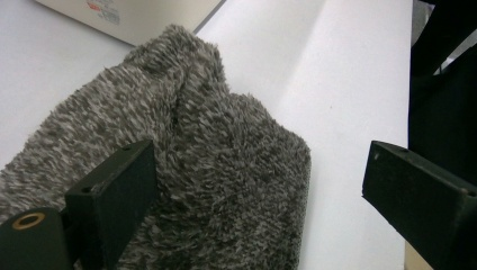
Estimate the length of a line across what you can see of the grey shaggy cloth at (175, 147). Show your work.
True size ≈ 14.8 cm
Opposite edges: (25, 144), (308, 150)
Size in the image = √((308 - 25)² + (150 - 144)²) = 283 px
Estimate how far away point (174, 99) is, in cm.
10.9
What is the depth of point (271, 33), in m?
0.238
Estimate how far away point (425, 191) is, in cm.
6.6
